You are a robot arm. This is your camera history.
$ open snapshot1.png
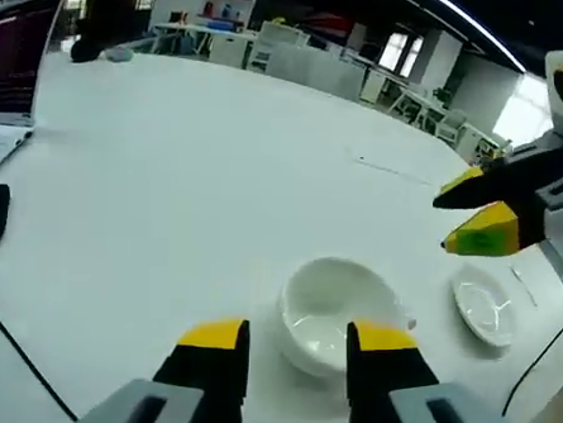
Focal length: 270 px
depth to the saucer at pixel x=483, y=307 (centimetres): 30.6
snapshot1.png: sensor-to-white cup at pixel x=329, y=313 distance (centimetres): 23.5
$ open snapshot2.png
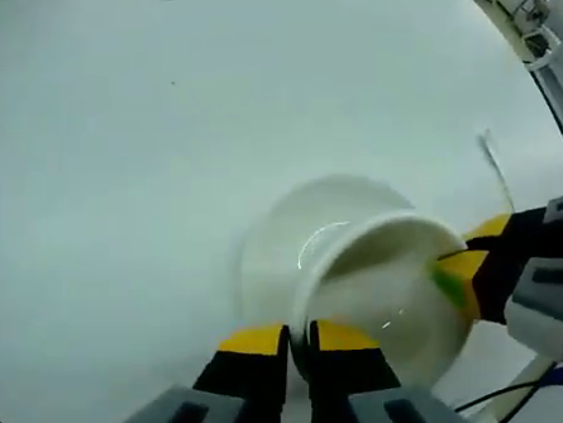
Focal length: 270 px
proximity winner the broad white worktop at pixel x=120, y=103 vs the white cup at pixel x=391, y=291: white cup
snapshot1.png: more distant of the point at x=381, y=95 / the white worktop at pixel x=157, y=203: point at x=381, y=95
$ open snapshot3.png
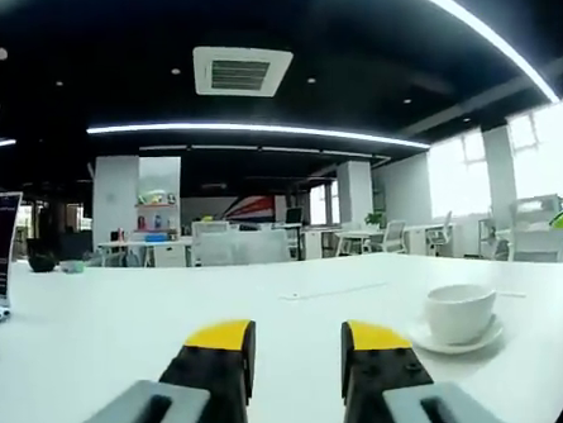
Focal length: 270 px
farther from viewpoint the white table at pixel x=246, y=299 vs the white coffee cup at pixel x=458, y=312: white table
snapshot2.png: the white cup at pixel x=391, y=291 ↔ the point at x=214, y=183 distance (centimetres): 14.4
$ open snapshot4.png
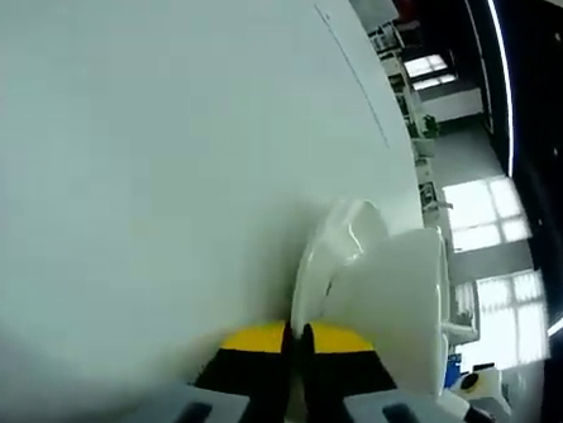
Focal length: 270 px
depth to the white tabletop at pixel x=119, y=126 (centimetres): 7.5
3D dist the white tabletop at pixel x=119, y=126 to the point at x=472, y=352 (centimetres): 483.4
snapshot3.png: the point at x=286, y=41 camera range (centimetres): 224.5
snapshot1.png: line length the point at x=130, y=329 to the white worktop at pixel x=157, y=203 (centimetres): 16.1
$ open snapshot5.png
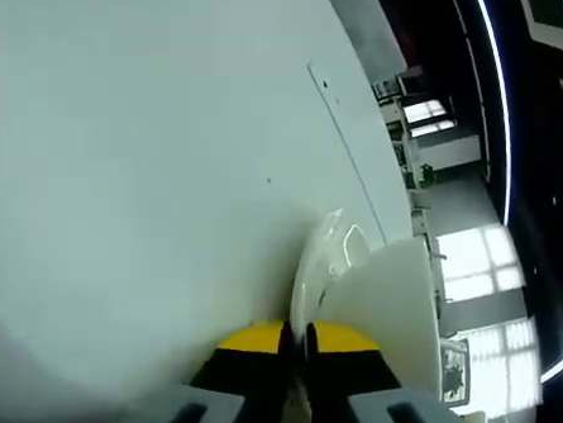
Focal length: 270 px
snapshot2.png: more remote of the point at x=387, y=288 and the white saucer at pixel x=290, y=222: white saucer at pixel x=290, y=222
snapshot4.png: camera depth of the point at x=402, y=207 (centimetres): 48.9
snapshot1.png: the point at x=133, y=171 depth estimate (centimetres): 32.3
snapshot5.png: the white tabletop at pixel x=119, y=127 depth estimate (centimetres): 7.4
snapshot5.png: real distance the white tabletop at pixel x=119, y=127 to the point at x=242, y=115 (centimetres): 7.4
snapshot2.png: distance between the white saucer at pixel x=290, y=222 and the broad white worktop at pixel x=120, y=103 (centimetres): 19.1
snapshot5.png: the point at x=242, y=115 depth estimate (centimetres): 13.6
